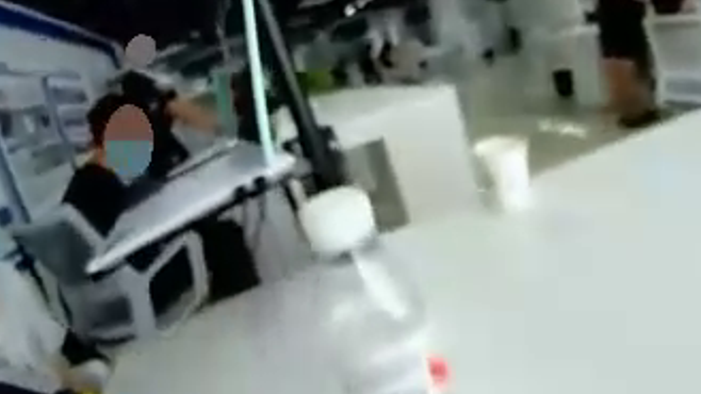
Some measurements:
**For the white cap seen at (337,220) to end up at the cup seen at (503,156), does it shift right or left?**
Right

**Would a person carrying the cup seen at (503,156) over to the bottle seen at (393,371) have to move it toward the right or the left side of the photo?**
Left

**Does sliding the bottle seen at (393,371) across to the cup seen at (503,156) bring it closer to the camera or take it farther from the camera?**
Farther

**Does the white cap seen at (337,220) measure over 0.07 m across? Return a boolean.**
False

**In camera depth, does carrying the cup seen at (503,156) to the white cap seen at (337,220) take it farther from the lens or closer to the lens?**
Closer

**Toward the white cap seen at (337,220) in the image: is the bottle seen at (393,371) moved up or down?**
Up

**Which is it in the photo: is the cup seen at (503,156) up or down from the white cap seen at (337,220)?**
Up

